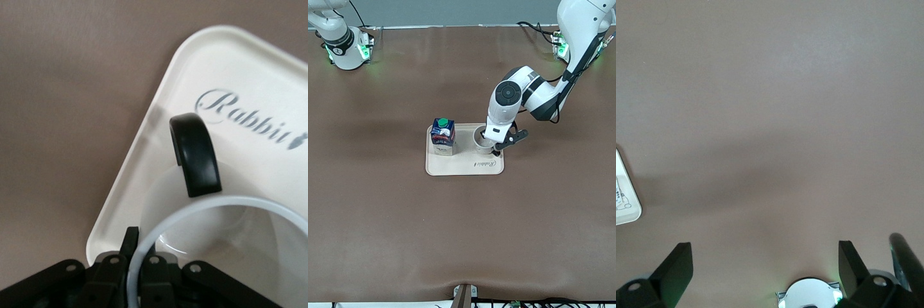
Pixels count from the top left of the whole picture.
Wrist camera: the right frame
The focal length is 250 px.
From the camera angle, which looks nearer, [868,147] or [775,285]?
[868,147]

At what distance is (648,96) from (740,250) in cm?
46.4

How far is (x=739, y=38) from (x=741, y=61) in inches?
1.94

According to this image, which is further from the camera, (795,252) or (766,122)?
(795,252)

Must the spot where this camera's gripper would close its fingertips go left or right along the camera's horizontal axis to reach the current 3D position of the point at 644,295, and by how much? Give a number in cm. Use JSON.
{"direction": "left", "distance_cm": 4.6}

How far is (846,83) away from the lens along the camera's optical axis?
1.861ft

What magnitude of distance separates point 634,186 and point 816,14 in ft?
2.004

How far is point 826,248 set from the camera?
676 millimetres

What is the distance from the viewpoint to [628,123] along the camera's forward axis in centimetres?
61.9

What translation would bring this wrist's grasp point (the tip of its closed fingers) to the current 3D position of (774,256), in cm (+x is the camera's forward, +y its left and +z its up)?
(52.6, -1.7, -22.5)

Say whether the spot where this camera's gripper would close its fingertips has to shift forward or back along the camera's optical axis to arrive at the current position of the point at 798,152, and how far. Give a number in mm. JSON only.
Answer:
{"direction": "forward", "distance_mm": 450}

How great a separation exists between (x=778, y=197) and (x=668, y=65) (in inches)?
16.23

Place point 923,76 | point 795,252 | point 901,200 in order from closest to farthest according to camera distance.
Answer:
point 923,76, point 901,200, point 795,252

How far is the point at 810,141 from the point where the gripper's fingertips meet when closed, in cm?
46.2

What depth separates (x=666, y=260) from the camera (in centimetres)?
12.8

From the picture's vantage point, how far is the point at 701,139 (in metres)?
0.619

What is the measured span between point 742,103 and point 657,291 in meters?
0.514

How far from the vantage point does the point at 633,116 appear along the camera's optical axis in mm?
614

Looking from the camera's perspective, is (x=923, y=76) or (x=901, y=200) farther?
(x=901, y=200)

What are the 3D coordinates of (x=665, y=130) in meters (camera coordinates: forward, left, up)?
(0.619, 0.256, 0.057)

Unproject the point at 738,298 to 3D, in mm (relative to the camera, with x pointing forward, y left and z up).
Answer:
(732, 92, -426)

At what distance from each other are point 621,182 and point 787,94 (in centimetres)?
47.7

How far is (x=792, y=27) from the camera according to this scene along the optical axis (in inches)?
21.48

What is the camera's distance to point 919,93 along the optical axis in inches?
22.13

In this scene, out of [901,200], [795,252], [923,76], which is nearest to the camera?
[923,76]

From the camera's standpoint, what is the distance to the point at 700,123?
61.0 centimetres

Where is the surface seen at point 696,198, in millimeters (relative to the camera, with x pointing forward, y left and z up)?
(658, 192, -117)
